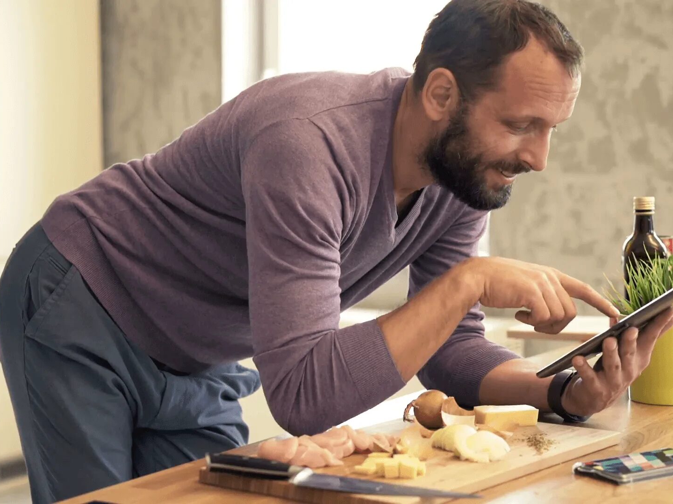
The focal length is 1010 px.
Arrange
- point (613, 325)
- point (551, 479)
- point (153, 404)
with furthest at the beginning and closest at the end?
point (153, 404), point (613, 325), point (551, 479)

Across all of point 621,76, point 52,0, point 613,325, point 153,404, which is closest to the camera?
point 613,325

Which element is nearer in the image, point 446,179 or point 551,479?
point 551,479

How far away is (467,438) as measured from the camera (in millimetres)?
1108

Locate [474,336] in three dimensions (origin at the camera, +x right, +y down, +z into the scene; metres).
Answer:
(0.22, 0.13, 1.61)

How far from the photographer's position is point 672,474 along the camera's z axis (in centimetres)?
107

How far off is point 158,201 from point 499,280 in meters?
0.54

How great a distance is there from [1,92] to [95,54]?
54 centimetres

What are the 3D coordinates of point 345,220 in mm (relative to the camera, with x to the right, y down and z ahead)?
(11, -41, 1316)

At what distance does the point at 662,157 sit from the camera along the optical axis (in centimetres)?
326

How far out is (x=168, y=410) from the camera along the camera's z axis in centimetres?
157

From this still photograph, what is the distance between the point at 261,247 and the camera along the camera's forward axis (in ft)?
4.00

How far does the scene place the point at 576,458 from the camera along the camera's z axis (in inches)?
45.4

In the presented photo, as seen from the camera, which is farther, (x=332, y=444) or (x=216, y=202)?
(x=216, y=202)

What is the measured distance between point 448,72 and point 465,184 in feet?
0.51

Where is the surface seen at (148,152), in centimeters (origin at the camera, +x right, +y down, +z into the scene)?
(-77, -41, 411)

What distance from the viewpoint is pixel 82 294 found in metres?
1.49

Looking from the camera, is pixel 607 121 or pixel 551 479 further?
pixel 607 121

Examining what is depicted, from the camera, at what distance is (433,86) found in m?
1.35

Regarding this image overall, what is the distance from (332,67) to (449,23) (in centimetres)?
279

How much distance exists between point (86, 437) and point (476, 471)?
671 millimetres

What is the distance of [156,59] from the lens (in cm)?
412

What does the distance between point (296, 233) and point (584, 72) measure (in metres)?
2.36
